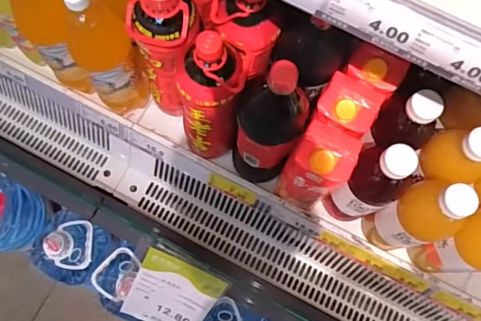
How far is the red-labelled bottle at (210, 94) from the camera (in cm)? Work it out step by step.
Endpoints: (220, 35), (195, 153)
Actual size ≈ 17.3 cm
Size in the image = √((220 - 195)² + (153 - 35)²) = 121 px
Focal length ≈ 430 px
Distance from the camera = focal length · actual size / size in the image = 430 · 17.3 / 121 = 61.5 cm
